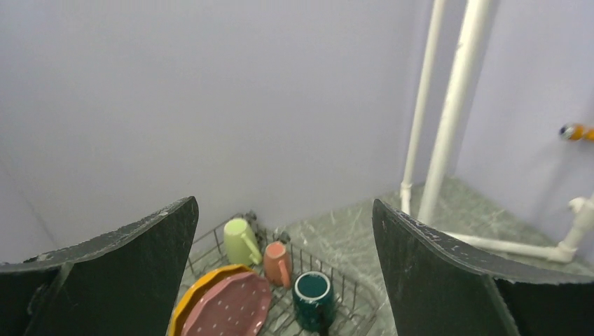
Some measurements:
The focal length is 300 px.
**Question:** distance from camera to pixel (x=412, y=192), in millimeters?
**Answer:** about 1007 millimeters

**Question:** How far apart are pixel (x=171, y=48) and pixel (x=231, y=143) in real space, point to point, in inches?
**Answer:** about 9.5 inches

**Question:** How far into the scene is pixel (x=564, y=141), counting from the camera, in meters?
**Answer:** about 0.738 meters

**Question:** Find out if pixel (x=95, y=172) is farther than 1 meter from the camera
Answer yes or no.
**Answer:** no

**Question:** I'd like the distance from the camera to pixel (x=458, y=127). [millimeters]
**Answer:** about 983 millimeters

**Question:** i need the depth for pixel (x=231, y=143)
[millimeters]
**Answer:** about 726 millimeters

